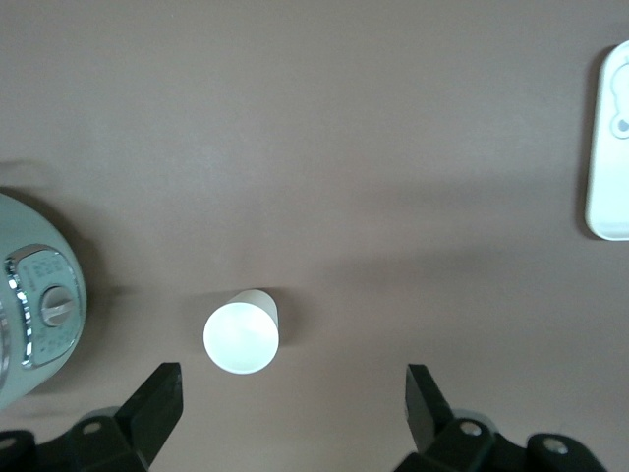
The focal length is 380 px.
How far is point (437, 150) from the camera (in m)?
0.44
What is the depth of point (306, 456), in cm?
50.3
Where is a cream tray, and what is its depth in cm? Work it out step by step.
Position in the image: (611, 147)
Opposite edges: (606, 57), (606, 240)
Size in the image = 240 − 57 = 183 px
Actual size ≈ 20.5 cm
Depth = focal length × actual size ÷ size in the image = 380 × 20.5 ÷ 183 = 42.6 cm
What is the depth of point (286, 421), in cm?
49.5
